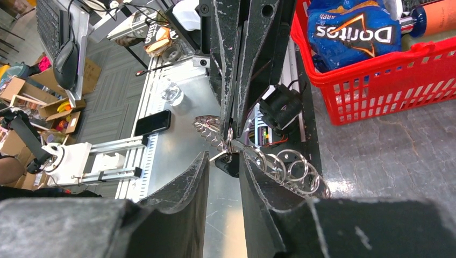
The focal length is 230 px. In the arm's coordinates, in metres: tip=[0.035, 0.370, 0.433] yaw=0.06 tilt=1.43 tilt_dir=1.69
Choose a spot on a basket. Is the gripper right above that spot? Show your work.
Basket: at (401, 80)
Where the gripper would land: (224, 157)
Offset right in the picture ≈ 0.215 m
Offset up in the picture ≈ 0.205 m
Picture right, in the arm's axes = (cos(yaw), sin(yaw)) = (cos(0.06), sin(0.06)) = (0.998, 0.060)
Picture up, in the arm's axes = (-sin(yaw), cos(yaw)) = (-0.060, 0.998)
Move = offset right * picture right + offset up * picture up = 0.215 * (0.998, 0.060) + 0.205 * (-0.060, 0.998) = (0.202, 0.217) m
Goal = tip + move = (0.035, 0.370) + (0.202, 0.217) = (0.237, 0.587) m
Length of the move = sqrt(0.202^2 + 0.217^2) = 0.296 m
Lined up (within 0.02 m)? 0.296 >= 0.02, so no
